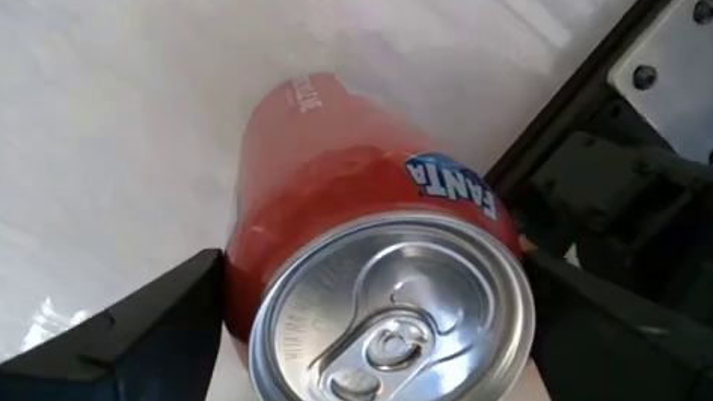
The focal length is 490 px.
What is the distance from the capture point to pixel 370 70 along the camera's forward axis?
19.4cm

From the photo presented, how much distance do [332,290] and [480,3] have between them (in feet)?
0.492

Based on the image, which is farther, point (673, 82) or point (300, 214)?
point (673, 82)

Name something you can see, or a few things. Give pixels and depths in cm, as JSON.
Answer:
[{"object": "red can", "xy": [370, 314], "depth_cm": 8.9}]

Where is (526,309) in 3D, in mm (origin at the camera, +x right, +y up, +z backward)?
(32, -20, -93)

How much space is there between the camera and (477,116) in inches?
8.16

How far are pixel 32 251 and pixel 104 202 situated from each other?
0.039 metres

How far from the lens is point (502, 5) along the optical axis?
19.2 centimetres

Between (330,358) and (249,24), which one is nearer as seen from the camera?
(330,358)

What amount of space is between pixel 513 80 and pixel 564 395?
0.145 meters

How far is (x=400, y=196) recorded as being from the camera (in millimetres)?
81

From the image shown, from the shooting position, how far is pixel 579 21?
7.84 inches

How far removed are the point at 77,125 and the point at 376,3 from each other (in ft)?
0.411

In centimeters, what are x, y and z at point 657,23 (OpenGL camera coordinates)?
(11.4, 6.7, -18.8)

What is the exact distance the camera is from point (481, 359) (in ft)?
0.316

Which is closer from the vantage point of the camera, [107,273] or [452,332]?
[452,332]

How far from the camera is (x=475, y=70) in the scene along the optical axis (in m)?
0.200

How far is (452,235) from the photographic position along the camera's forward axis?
0.084 m
